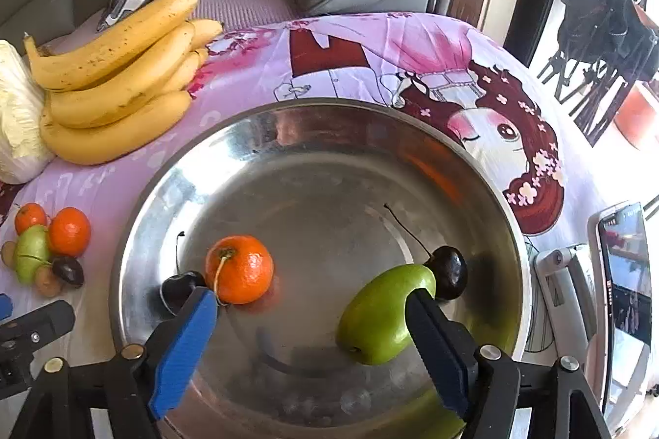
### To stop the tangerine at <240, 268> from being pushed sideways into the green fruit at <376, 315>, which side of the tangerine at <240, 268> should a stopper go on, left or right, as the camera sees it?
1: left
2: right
2: right

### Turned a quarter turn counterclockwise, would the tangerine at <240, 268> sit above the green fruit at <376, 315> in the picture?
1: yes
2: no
2: no

